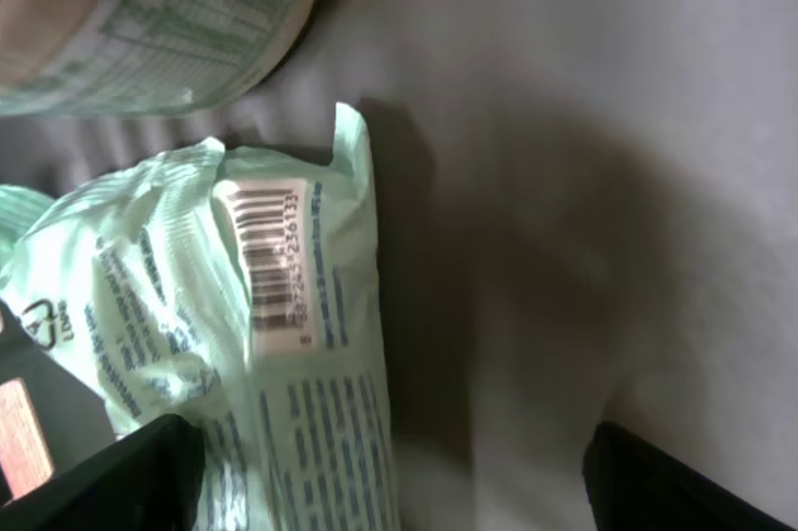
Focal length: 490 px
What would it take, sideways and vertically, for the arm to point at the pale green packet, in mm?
Approximately 35 mm to the left and 33 mm up.
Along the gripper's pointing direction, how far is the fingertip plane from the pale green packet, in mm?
About 6 mm.
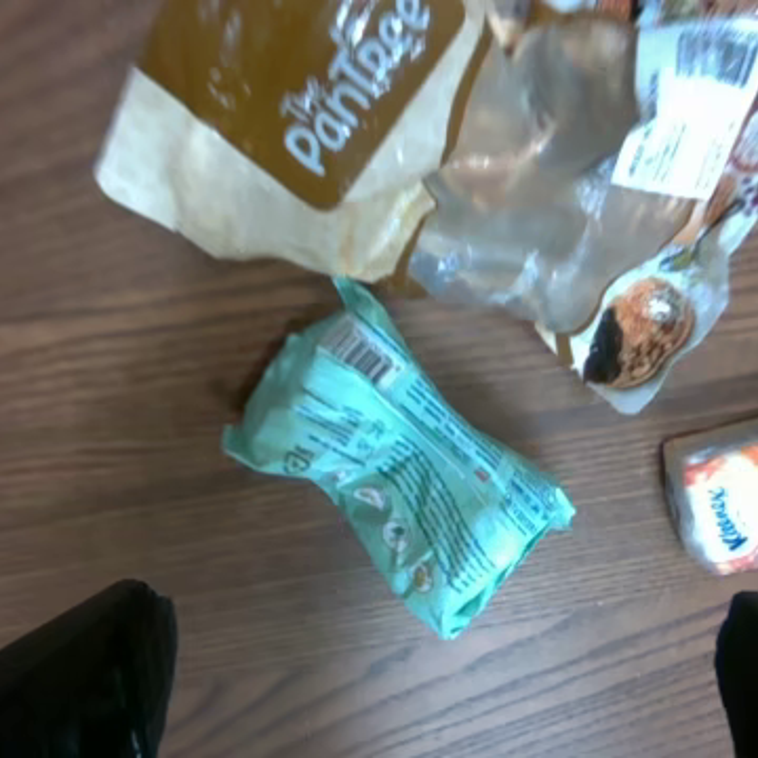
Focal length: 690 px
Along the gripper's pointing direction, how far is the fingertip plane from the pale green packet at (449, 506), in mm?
About 129 mm.
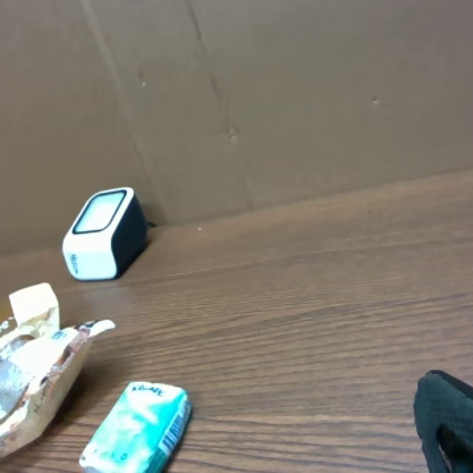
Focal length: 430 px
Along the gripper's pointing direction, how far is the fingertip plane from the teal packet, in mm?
About 132 mm.
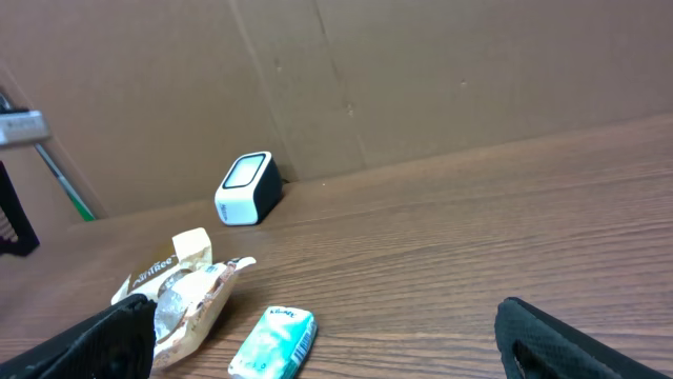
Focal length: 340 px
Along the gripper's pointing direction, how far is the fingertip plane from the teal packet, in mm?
About 136 mm.
